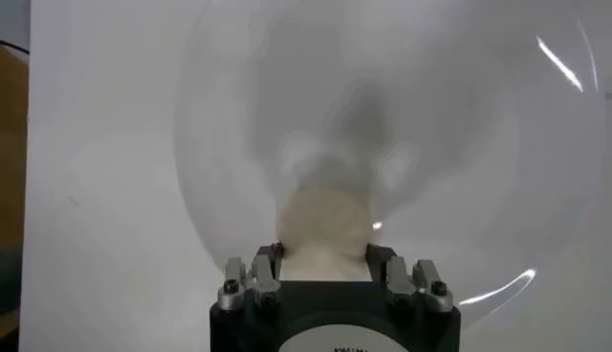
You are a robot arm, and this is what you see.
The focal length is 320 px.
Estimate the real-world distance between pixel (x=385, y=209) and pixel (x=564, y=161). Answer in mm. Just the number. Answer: 140
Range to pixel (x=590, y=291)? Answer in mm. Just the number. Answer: 256
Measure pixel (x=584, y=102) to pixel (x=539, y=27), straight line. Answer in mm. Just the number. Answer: 65
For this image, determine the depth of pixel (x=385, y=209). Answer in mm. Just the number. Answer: 260
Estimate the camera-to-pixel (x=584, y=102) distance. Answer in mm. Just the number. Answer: 231
